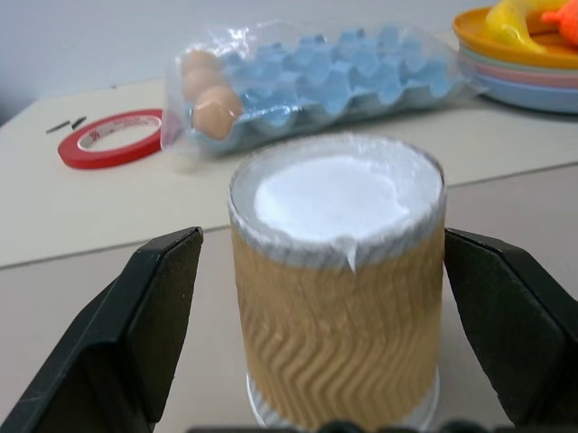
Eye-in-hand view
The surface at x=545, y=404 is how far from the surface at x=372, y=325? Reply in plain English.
Estimated: 3.3 centimetres.

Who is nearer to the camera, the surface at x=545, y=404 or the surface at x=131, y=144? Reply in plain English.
The surface at x=545, y=404 is in front.

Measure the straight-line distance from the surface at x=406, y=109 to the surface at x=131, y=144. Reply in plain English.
It comes to 24.2 centimetres.

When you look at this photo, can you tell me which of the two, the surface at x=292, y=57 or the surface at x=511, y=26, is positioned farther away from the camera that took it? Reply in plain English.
The surface at x=292, y=57 is more distant.

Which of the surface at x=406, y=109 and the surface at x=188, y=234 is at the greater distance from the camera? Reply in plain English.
That would be the surface at x=406, y=109.

